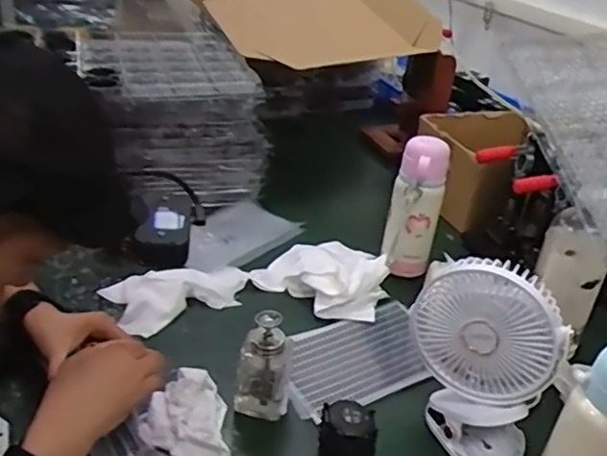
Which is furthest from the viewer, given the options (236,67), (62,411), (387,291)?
(236,67)

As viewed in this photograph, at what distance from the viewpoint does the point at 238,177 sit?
1135 millimetres

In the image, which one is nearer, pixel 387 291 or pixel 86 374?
pixel 86 374

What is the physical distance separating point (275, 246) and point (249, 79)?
1.028 feet

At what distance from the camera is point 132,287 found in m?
0.862

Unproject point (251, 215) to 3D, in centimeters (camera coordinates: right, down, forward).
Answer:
(-9.0, -2.2, 106.8)

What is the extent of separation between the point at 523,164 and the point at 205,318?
53.8 centimetres

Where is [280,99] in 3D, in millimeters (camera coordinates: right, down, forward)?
(-60, -339, 1637)

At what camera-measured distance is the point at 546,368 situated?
623 millimetres

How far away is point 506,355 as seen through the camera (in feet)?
2.088

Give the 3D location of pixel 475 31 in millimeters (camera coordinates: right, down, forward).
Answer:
(492, -560, 1767)

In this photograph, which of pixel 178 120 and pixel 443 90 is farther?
pixel 443 90

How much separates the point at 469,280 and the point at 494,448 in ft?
0.623

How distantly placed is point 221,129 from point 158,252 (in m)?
0.595

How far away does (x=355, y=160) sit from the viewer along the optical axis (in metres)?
1.322

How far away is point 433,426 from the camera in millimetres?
691

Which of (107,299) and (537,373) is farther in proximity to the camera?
(107,299)

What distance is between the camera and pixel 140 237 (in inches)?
20.92

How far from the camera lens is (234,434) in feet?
2.139

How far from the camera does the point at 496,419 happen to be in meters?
0.648

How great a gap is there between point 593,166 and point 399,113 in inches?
30.75

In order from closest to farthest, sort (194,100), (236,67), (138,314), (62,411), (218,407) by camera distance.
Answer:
1. (62,411)
2. (218,407)
3. (138,314)
4. (194,100)
5. (236,67)

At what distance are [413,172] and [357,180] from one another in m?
0.472
